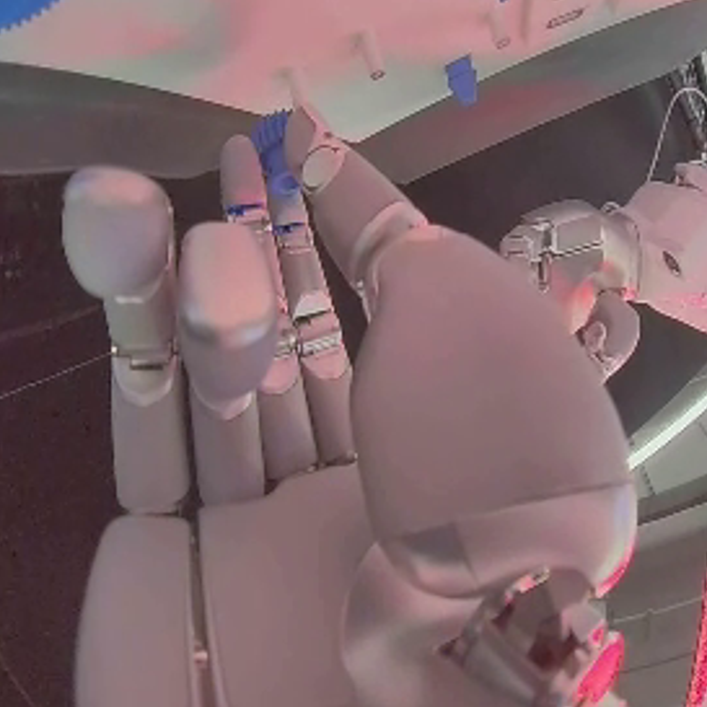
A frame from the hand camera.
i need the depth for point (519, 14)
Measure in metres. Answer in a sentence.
The camera is separated from point (519, 14) by 0.15m.
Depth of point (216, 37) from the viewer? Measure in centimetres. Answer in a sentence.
The distance from the camera to point (216, 37) is 11cm.
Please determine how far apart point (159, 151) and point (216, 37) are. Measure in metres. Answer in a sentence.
The distance separating point (159, 151) and point (216, 37) is roughly 0.11m.
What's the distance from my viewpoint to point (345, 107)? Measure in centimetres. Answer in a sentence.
Along the camera's viewing axis, point (345, 107) is 22cm out.
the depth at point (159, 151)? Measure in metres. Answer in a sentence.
The range from the camera to point (159, 151) is 0.19m.
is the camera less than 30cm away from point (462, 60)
Yes
